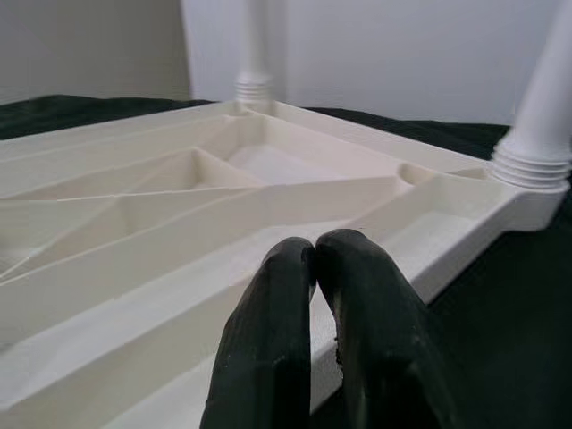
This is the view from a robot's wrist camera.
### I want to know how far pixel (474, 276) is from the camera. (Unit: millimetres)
Roughly 217 millimetres

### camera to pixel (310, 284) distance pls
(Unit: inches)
Roughly 3.1 inches

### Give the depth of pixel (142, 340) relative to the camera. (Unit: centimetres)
Roughly 13.8 centimetres

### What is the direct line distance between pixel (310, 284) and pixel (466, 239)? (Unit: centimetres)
Roughly 15.9 centimetres

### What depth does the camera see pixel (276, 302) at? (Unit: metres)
Roughly 0.066 metres

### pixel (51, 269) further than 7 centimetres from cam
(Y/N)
Y

